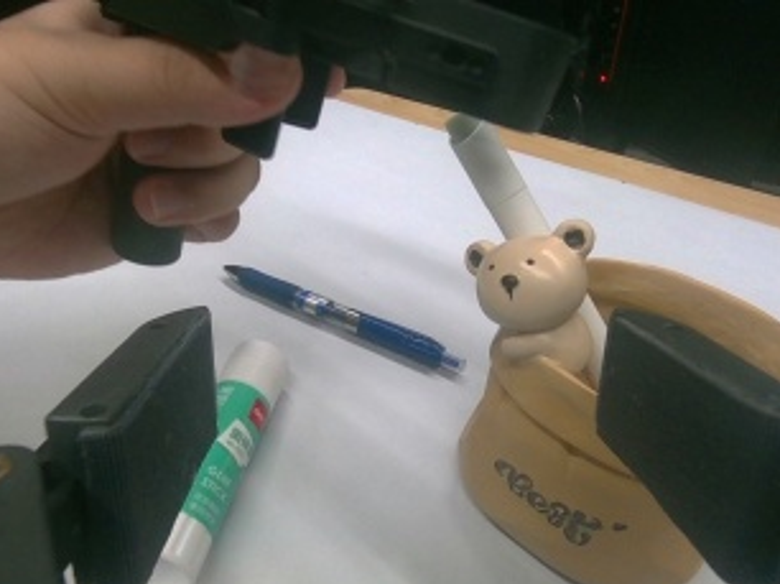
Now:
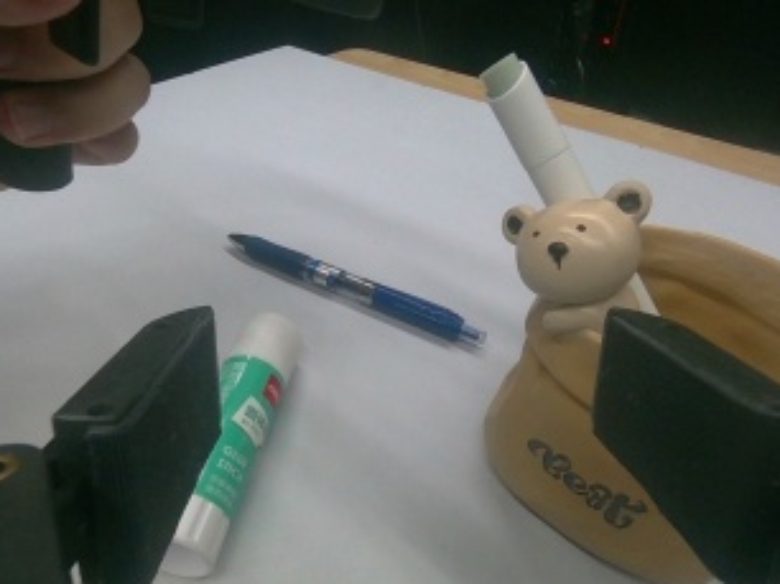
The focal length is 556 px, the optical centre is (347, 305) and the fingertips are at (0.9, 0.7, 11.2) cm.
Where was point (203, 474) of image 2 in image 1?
[187, 492]
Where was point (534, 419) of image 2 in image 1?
[499, 440]
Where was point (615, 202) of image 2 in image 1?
[562, 238]
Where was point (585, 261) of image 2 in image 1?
[534, 292]
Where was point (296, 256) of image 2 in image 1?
[287, 286]
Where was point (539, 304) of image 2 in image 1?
[500, 332]
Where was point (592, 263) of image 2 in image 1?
[541, 294]
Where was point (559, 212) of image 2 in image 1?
[512, 247]
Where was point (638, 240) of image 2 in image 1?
[584, 274]
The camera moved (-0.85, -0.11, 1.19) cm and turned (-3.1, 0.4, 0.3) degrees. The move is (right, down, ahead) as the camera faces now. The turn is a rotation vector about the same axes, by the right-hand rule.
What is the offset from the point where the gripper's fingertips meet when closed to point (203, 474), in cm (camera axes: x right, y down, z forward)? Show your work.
Match in image 1: (187, 492)
Lens distortion: small
Corrected for the turn = (187, 492) rotated by (3.1, -0.4, -0.3) degrees = (186, 460)
Shift in x = 186 - 203 = -17 px
Pixels from centre = 186 - 347 = -161 px
Depth = (focal length * move right - pixels from centre * move ahead) / shift = (556 * (-0.85) - (-161) * 1.19) / (-17) = (-472.6 - (-191.59)) / (-17) = -281.01 / (-17) = 16.5 cm
Right of the camera = (x - centre x) * depth / focal length = (203 - 347) * 16.5 / 556 = -4.3 cm
Down from the camera = (y - centre y) * depth / focal length = (474 - 305) * 16.5 / 556 = 5.0 cm
From the fingertips = (right, down, depth) - fingertips = (-4.3, 5.0, 16.5) - (0.9, 0.7, 11.2) = (-5.2, 4.3, 5.3) cm
Would the fingertips close on that exact spot? no
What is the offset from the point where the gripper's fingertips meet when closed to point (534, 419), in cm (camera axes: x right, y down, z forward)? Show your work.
Match in image 1: (499, 440)
Lens distortion: small
Corrected for the turn = (499, 440) rotated by (3.1, -0.4, -0.3) degrees = (494, 408)
Shift in x = 494 - 534 = -40 px
Pixels from centre = 494 - 347 = 147 px
Depth = (focal length * move right - pixels from centre * move ahead) / shift = (556 * (-0.85) - 147 * 1.19) / (-40) = (-472.6 - 174.93) / (-40) = -647.53 / (-40) = 16.2 cm
Right of the camera = (x - centre x) * depth / focal length = (534 - 347) * 16.2 / 556 = 5.4 cm
Down from the camera = (y - centre y) * depth / focal length = (419 - 305) * 16.2 / 556 = 3.3 cm
From the fingertips = (right, down, depth) - fingertips = (5.4, 3.3, 16.2) - (0.9, 0.7, 11.2) = (4.5, 2.6, 5.0) cm
Would the fingertips close on that exact spot? no
